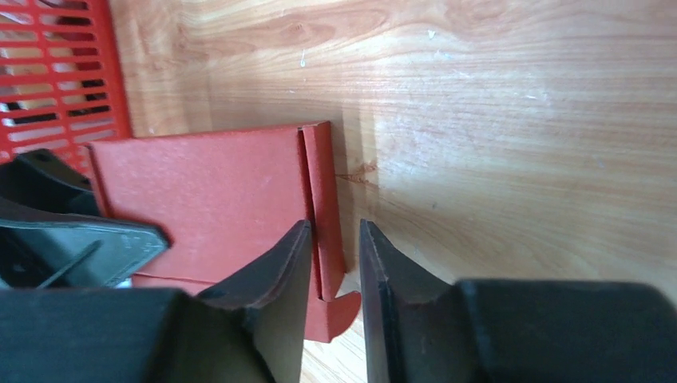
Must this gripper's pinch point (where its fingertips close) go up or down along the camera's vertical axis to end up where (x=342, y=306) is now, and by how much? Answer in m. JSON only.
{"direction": "down", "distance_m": 0.039}

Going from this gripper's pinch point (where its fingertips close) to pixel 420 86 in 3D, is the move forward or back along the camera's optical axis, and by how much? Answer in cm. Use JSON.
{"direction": "back", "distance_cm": 3.0}

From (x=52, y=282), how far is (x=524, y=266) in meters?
0.230

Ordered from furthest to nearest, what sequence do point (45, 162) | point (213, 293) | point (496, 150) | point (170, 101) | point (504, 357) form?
point (170, 101) → point (45, 162) → point (496, 150) → point (213, 293) → point (504, 357)

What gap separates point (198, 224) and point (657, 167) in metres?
0.172

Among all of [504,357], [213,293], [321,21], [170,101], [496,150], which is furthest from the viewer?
[170,101]

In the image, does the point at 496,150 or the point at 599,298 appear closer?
the point at 599,298

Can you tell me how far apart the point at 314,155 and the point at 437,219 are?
54 mm

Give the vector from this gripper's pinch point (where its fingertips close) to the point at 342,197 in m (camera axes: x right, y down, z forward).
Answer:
(0.010, -0.014, 0.015)

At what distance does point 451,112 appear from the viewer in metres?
0.113

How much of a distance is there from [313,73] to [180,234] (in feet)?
0.348

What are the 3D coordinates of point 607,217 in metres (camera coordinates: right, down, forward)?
(0.071, 0.007, 0.089)

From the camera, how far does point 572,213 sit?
9.5 centimetres

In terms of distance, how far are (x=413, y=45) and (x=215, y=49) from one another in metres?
0.151

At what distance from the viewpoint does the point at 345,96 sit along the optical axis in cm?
14.7

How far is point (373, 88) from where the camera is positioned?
0.135m

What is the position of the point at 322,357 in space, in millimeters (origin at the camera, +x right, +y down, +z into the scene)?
(-8, 107, 217)

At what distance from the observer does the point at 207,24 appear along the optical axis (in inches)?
8.63

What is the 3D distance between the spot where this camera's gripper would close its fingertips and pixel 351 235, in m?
0.023

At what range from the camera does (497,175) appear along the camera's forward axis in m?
0.107

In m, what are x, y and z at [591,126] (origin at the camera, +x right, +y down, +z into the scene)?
(0.066, -0.016, 0.087)

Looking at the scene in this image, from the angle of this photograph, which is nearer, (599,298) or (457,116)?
(599,298)

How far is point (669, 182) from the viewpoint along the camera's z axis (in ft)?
0.259

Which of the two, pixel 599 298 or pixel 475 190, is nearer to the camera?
pixel 599 298

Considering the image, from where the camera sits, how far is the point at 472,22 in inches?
3.99

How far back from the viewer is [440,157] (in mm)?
121

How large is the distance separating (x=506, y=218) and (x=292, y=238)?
0.233ft
